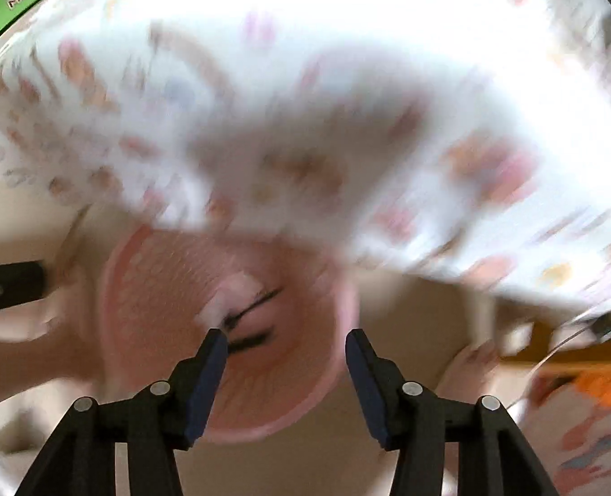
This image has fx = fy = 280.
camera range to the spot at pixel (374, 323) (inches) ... 17
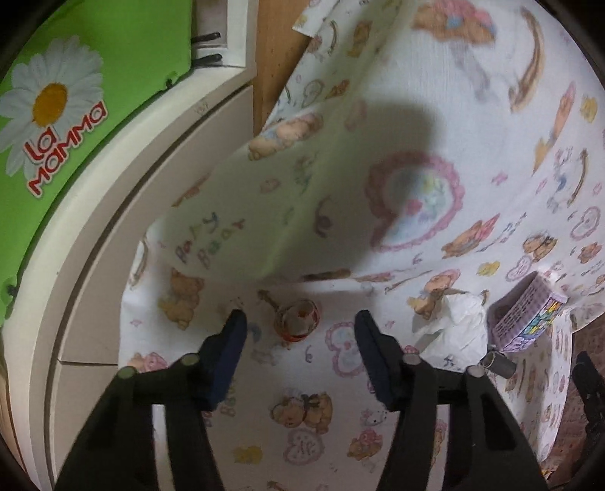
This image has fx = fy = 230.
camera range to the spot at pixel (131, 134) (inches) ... 6
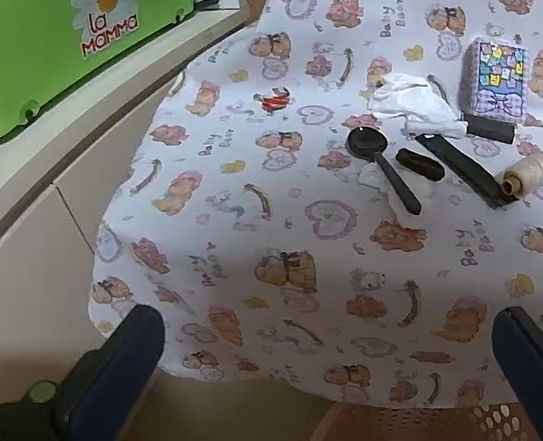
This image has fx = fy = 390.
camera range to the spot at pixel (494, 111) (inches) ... 11
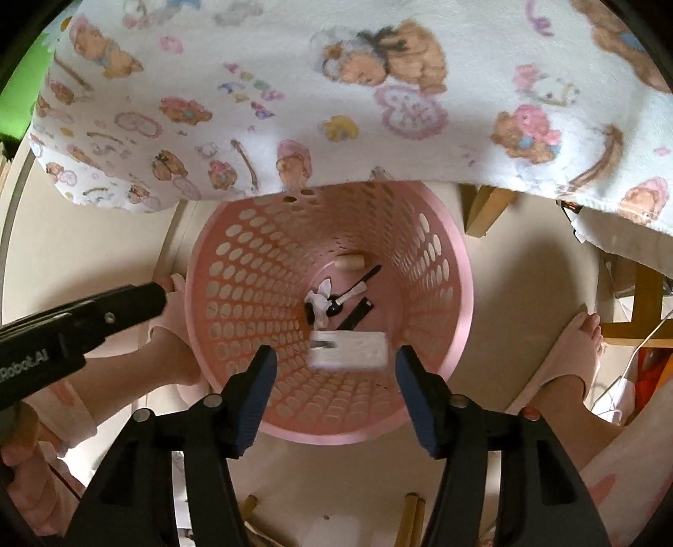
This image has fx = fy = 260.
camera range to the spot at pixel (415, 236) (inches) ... 9
